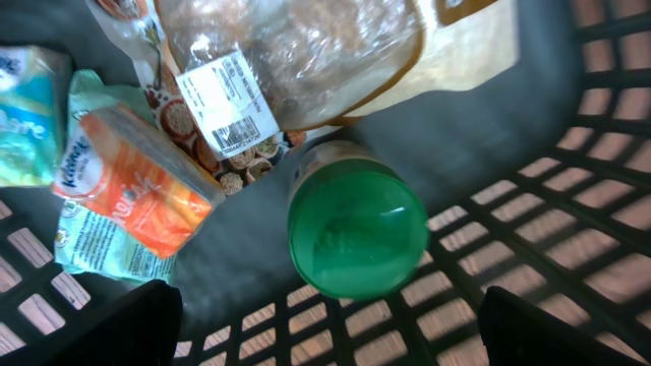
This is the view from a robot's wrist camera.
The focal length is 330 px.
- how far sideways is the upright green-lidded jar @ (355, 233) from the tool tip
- Right: 1.4cm
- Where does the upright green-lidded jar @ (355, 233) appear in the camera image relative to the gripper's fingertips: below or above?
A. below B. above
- B.
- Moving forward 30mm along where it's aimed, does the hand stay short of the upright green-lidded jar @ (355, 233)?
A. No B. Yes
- B.
